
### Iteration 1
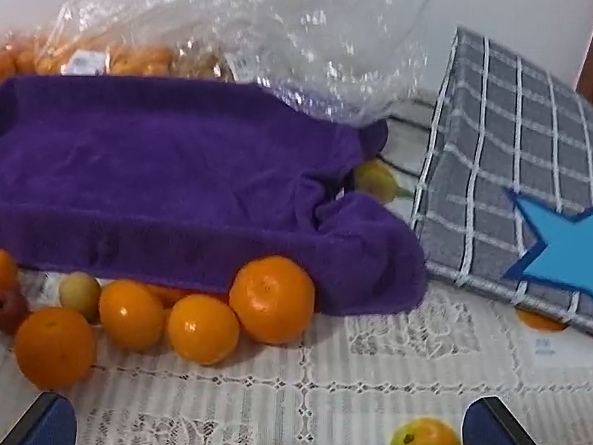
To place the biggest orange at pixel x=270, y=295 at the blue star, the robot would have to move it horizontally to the right in the image.

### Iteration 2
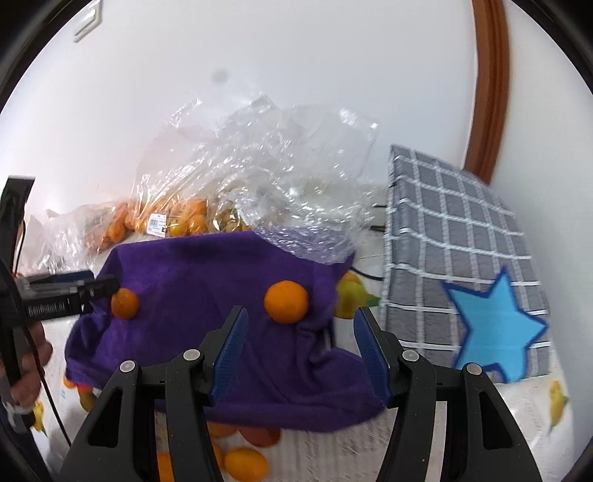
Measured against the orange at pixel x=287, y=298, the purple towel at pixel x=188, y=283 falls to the left in the image.
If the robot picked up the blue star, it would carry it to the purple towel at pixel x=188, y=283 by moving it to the left in the frame.

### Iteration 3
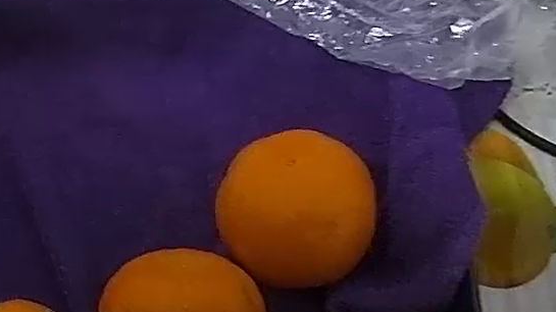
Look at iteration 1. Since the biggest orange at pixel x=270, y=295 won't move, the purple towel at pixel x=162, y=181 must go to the right in the image to meet it.
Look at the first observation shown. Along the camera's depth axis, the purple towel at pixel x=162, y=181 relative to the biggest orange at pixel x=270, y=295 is farther.
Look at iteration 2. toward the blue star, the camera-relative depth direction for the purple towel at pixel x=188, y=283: closer
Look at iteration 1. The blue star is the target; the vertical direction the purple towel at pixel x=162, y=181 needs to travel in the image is down.
